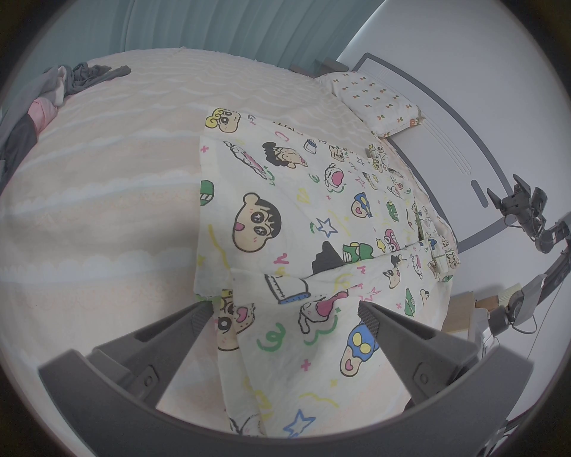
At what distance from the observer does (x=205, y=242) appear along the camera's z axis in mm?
97

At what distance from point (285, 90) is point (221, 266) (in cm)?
56.1

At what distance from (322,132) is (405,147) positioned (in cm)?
84.1

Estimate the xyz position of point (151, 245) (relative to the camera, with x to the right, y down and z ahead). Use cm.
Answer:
(-9.2, 1.2, 8.6)

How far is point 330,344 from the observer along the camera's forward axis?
99mm

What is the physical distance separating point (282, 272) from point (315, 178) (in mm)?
137

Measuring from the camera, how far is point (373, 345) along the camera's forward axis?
0.114 metres

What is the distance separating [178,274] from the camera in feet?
0.284

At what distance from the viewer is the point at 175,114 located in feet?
0.499

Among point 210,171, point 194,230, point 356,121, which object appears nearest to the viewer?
point 194,230

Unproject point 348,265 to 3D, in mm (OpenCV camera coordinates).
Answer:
(60, 35, 137)

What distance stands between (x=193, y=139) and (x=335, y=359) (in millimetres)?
254

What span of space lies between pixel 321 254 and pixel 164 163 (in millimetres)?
169

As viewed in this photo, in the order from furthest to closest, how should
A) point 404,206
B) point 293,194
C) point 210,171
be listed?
point 404,206, point 293,194, point 210,171

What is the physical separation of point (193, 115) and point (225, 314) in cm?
24.0

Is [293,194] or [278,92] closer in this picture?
[293,194]

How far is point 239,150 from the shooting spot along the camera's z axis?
0.142 m

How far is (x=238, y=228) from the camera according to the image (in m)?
0.113

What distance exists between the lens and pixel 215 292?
0.086m

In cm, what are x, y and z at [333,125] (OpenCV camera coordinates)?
(13.7, -28.9, 37.4)

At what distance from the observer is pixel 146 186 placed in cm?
10.2

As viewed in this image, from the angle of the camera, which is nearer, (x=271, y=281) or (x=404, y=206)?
(x=271, y=281)

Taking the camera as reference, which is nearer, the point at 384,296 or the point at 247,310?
the point at 247,310
